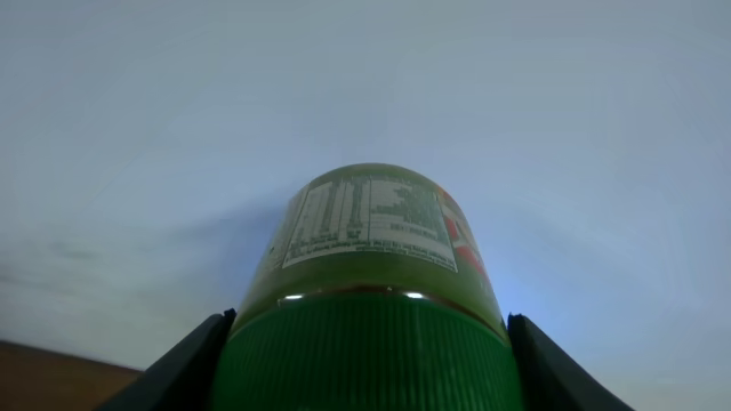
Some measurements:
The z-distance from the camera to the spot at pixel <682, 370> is 217 mm.
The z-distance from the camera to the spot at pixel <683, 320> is 195 mm.
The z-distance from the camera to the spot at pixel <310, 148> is 187 mm.
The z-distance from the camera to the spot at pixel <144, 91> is 189 mm.
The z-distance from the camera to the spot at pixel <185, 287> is 285 mm.
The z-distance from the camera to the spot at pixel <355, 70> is 159 mm.
